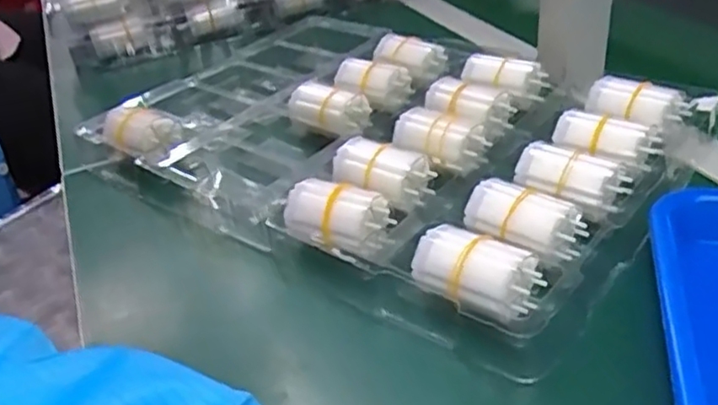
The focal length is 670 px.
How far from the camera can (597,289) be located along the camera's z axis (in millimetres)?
368

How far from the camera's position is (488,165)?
18.25 inches

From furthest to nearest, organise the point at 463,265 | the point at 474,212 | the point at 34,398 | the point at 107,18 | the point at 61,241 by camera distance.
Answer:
the point at 61,241, the point at 107,18, the point at 474,212, the point at 463,265, the point at 34,398

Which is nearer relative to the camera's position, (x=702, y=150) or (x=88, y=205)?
(x=702, y=150)

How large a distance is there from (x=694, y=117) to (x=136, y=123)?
40.1cm

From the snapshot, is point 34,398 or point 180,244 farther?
point 180,244

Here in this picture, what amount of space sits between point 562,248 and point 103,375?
24.5 centimetres

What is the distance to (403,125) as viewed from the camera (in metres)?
0.481

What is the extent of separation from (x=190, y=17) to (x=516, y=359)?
1.784ft

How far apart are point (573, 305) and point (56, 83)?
62.6cm

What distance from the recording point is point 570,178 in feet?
1.321

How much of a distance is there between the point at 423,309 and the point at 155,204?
0.227 metres

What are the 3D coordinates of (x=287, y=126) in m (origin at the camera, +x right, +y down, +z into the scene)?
(-0.060, -0.064, 0.568)

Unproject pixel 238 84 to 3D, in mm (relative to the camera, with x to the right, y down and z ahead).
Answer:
(-115, -112, 643)

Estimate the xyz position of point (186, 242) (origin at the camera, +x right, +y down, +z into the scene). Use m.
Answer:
(-0.118, 0.027, 0.464)

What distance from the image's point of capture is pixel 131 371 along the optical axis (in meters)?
0.262

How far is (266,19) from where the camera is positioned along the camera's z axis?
775 mm

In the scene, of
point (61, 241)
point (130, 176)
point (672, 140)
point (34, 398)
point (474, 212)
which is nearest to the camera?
point (34, 398)

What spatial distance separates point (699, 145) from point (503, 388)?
251mm

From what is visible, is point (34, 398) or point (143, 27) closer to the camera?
point (34, 398)

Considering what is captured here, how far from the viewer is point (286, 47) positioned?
0.655 m

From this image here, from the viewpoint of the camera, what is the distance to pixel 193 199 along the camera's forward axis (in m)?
0.479

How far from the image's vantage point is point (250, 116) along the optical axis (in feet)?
1.857
